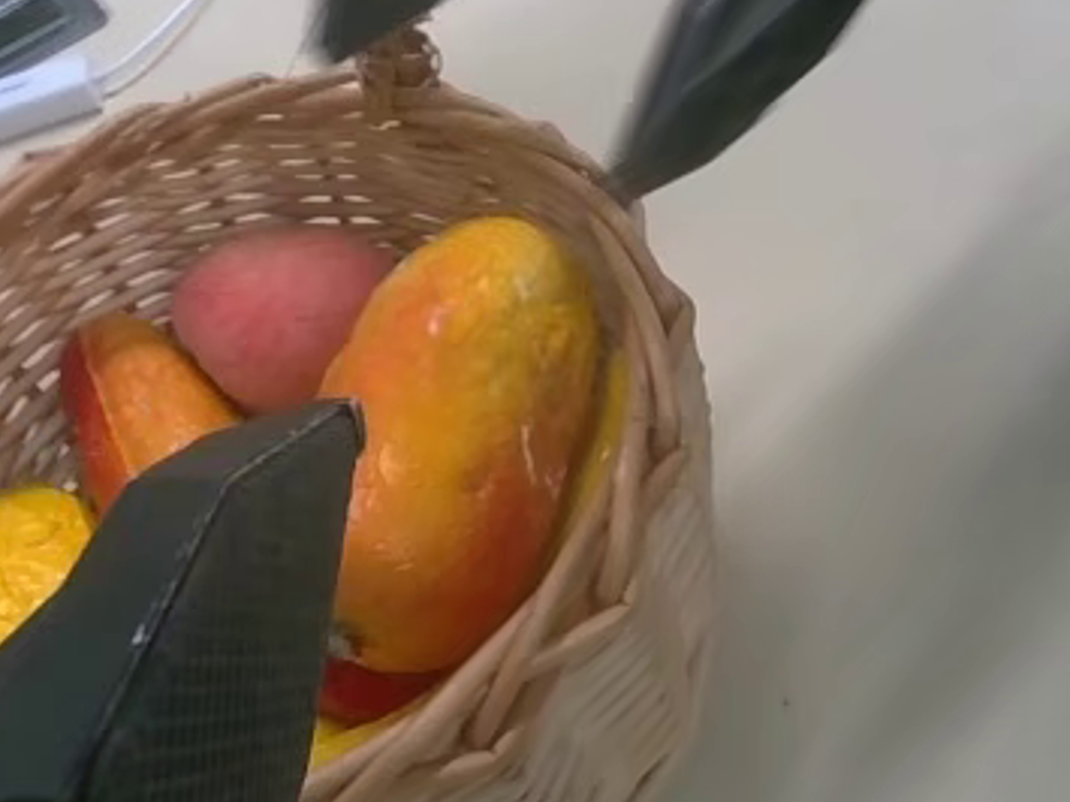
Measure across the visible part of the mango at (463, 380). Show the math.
Physical size ≈ 10.0 cm
Endpoints: (372, 666), (516, 219)
Size in pixels = √((516 − 372)² + (666 − 219)²) = 470 px
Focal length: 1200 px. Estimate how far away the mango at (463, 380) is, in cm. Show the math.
Distance from the camera = focal length × physical size ÷ size in pixels = 1200 × 10.0 ÷ 470 = 25.5 cm
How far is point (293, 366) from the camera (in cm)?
28.4
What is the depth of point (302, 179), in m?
0.314
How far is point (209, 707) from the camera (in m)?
0.068
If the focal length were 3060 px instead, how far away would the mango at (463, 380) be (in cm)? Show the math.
Distance from the camera = focal length × physical size ÷ size in pixels = 3060 × 10.0 ÷ 470 = 65.1 cm
